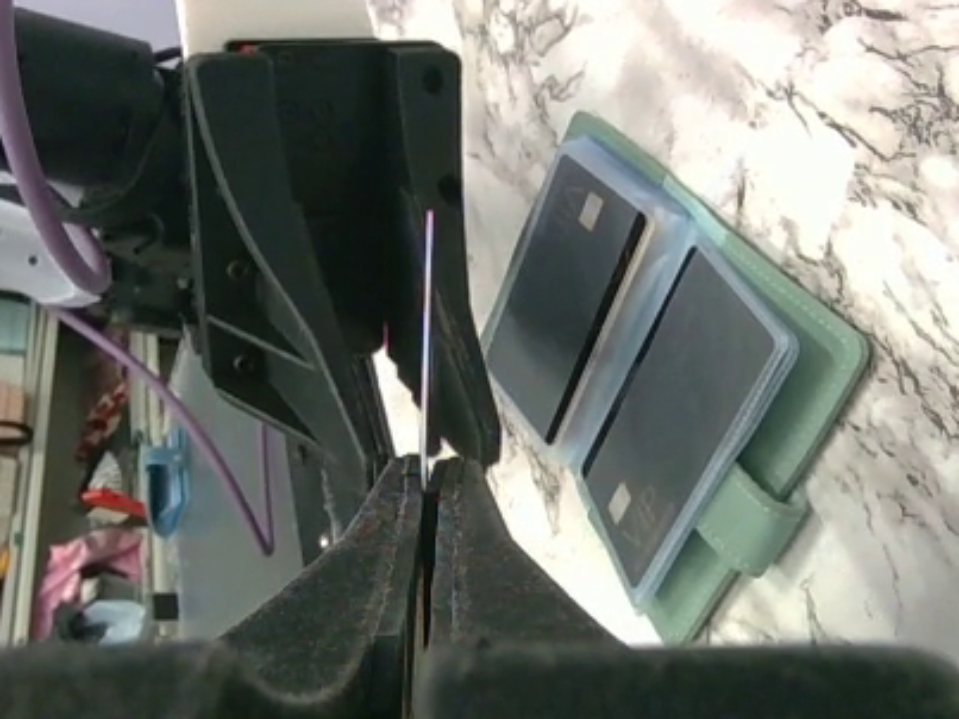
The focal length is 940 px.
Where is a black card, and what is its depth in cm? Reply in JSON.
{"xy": [586, 229], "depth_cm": 30.4}
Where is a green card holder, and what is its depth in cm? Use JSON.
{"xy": [755, 510], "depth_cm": 23.0}
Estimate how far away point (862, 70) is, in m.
0.228
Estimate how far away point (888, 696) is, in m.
0.032
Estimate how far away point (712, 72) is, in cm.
28.0
